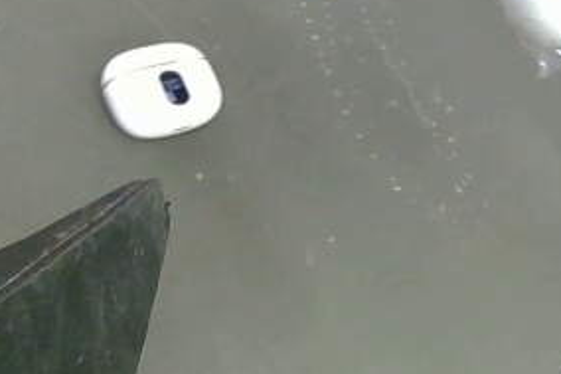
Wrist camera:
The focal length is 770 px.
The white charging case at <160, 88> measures fifty-two millimetres across.
